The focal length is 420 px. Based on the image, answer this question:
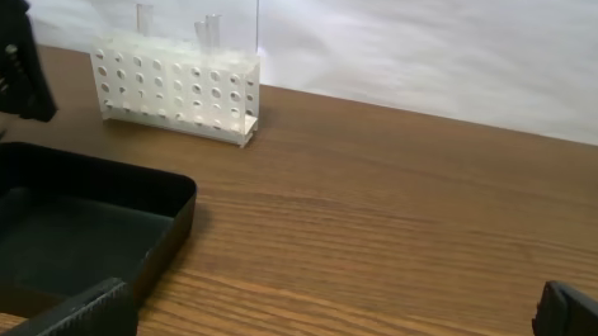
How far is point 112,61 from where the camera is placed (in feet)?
1.587

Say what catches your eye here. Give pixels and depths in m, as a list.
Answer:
- white wall [502,22]: 0.532 m

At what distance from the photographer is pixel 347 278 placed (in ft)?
1.096

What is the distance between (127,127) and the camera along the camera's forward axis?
509 mm

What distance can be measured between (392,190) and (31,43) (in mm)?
337

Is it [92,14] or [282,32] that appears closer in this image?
[282,32]

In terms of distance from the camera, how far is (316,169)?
18.35 inches

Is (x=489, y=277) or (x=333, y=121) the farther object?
(x=333, y=121)

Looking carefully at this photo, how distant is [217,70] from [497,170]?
35.4 centimetres

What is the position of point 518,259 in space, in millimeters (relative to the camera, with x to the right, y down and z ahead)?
(205, 85, 368)

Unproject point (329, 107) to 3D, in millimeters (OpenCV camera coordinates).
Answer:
(46, -89, 610)

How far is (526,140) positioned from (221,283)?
0.485 meters

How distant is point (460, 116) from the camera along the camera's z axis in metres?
0.609

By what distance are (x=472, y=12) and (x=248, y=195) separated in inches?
15.10

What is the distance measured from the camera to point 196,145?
48.9cm

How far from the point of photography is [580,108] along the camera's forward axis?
0.565m

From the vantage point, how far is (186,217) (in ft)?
1.092

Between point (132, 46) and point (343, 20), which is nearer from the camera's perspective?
point (132, 46)
